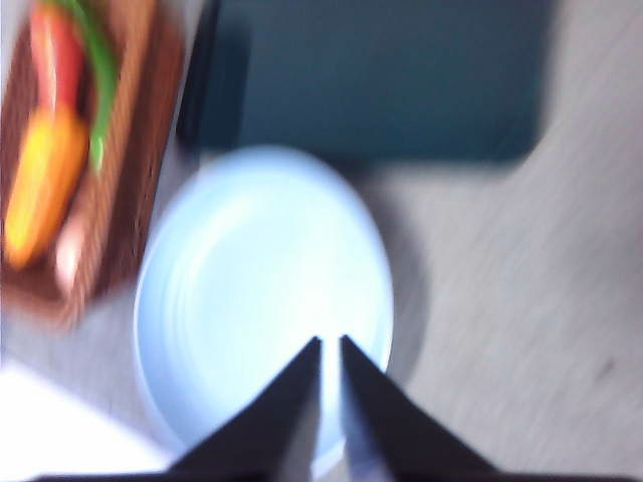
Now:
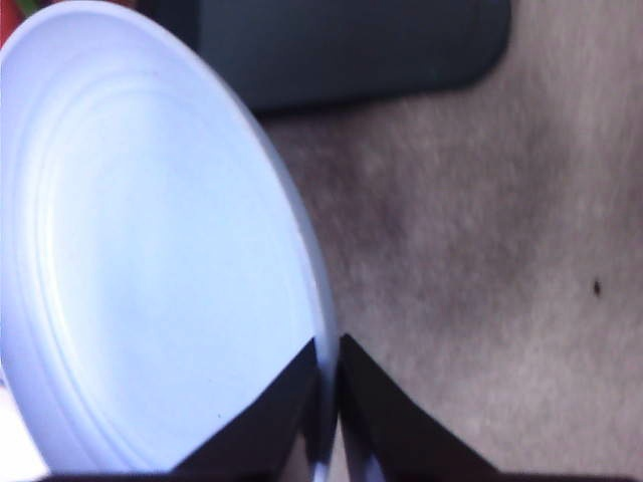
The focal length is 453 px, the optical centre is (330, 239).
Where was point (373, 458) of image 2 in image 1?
on the gripper
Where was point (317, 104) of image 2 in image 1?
[361, 166]
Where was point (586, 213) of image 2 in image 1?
[598, 305]
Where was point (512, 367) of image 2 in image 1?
[519, 433]
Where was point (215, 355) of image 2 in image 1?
hidden
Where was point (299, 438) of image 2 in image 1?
on the gripper
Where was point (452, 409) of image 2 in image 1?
hidden
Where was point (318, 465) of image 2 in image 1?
on the gripper
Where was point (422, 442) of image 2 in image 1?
on the gripper
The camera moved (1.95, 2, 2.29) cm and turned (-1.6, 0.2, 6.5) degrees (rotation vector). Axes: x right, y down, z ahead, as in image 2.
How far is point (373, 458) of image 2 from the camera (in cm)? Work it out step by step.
In image 1: it moves with the camera, so can't triangulate
Depth ~ 7.1 cm
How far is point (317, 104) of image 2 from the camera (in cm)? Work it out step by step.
In image 1: (361, 166)
Lens distortion: small
Corrected for the turn = (361, 166) rotated by (1.6, -0.2, -6.5) degrees = (350, 150)
Shift in y = 150 - 104 = 46 px
Pixels from centre = 150 - 239 = -89 px
Depth = (focal length * move down - pixels from centre * move ahead) / shift = (453 * 2 - (-89) * 2.29) / 46 = (906 - (-203.81)) / 46 = 1109.81 / 46 = 24.1 cm
